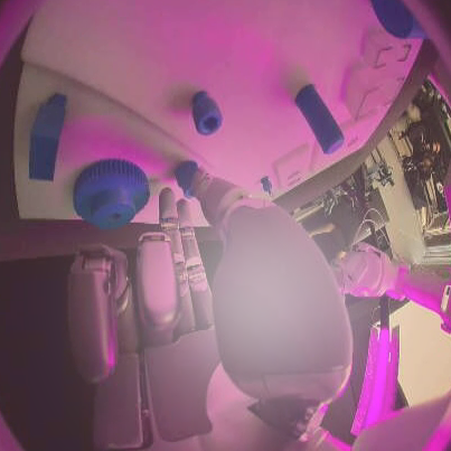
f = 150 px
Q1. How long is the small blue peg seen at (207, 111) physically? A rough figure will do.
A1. 19 millimeters

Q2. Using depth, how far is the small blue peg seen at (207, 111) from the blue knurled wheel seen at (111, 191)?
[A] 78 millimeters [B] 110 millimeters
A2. [A] 78 millimeters

